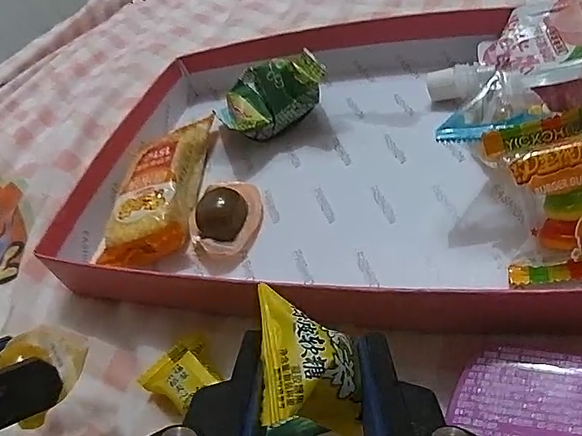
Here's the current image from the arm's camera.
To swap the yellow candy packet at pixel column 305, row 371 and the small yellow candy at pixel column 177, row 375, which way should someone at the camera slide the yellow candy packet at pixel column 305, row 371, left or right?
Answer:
left
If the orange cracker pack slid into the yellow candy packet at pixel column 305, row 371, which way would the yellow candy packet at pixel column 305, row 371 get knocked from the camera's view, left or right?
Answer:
right
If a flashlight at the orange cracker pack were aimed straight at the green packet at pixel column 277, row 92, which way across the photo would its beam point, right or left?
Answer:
right
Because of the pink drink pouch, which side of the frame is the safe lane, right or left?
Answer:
left
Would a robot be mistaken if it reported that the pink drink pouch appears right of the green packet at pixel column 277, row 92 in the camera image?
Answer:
no
